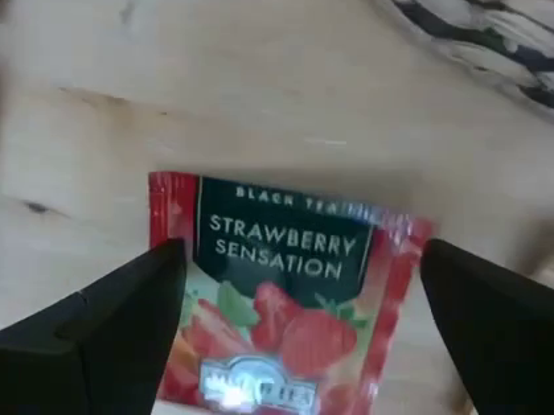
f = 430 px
1. Measure the sideways offset of the red strawberry tea sachet from the jaws. Answer in a sentence.
Centering the tool tip on the red strawberry tea sachet calls for a sideways translation of 1 mm to the left.
